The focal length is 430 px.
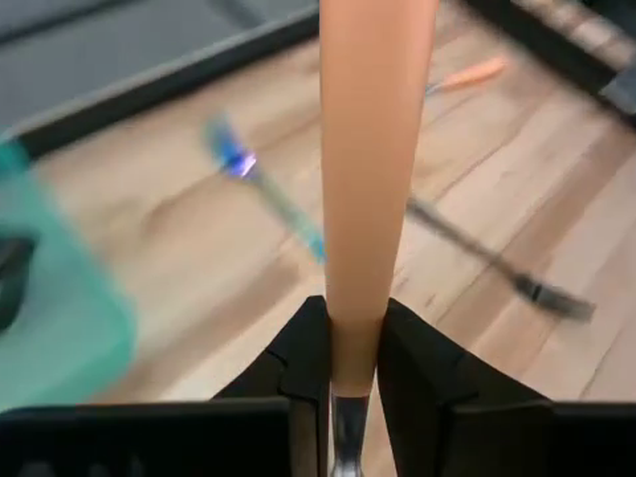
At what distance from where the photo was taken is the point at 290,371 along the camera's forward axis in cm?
6.8

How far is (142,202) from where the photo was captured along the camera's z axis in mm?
361

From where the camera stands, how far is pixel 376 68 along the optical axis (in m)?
0.068

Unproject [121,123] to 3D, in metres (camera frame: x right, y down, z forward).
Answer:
(-0.184, -0.107, 0.397)

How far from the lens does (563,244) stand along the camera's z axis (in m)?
0.429

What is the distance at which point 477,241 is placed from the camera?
1.344ft

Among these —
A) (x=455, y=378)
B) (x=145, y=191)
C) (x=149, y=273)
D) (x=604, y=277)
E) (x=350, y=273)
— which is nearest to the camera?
(x=455, y=378)

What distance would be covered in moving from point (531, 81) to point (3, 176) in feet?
1.953

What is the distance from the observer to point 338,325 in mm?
93

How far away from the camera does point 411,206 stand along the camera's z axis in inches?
16.35

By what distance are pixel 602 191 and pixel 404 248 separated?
26.3 cm

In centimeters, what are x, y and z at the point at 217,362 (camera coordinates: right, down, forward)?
(-7.3, 9.0, 30.8)

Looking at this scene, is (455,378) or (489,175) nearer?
(455,378)

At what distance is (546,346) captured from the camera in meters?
0.367

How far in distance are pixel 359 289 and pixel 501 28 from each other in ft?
2.106

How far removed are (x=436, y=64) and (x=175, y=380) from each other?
469 millimetres

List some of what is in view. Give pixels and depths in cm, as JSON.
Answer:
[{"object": "orange-handled fork", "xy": [369, 171], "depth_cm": 7.6}]

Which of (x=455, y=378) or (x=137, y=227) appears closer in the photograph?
(x=455, y=378)
